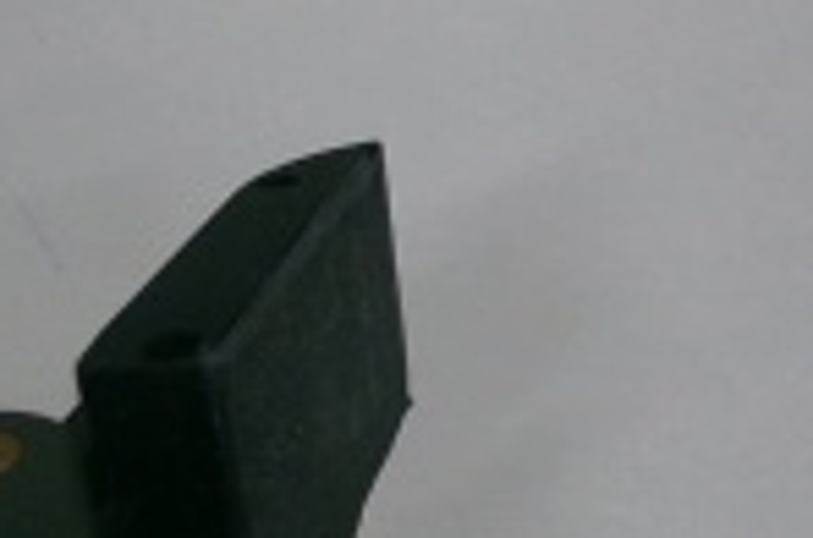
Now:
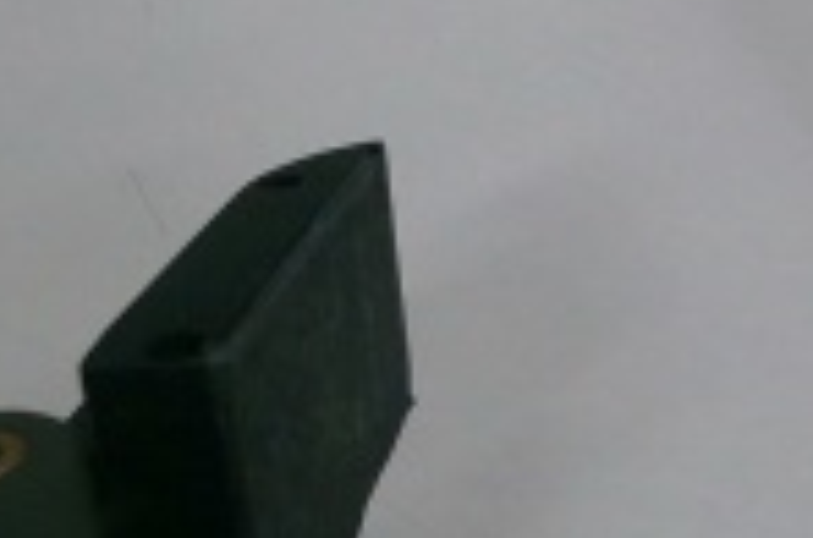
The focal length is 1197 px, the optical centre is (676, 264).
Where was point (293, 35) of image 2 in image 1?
[252, 45]
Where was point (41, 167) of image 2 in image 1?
[13, 180]
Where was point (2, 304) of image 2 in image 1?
out of view
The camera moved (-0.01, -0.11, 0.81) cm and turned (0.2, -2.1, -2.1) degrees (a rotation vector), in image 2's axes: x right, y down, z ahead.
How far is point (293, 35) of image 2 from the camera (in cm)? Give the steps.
In image 1: (252, 45)
Lens distortion: small
Without the rotation = (252, 45) rotated by (-0.2, 2.1, 2.1) degrees = (309, 38)
Disparity in x = 309 − 293 = 16 px
Pixels from centre = 309 − 676 = -367 px
Depth = (focal length × move right − pixels from centre × move ahead) / disparity = (1197 × (-0.01) − (-367) × 0.81) / 16 = (-11.97 − (-297.27)) / 16 = 285.3 / 16 = 17.8 cm
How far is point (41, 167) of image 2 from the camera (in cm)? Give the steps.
In image 1: (13, 180)
Lens distortion: small
Without the rotation = (13, 180) rotated by (-0.2, 2.1, 2.1) degrees = (73, 163)
Disparity in x = 73 − 41 = 32 px
Pixels from centre = 73 − 676 = -603 px
Depth = (focal length × move right − pixels from centre × move ahead) / disparity = (1197 × (-0.01) − (-603) × 0.81) / 32 = (-11.97 − (-488.43)) / 32 = 476.46 / 32 = 14.9 cm
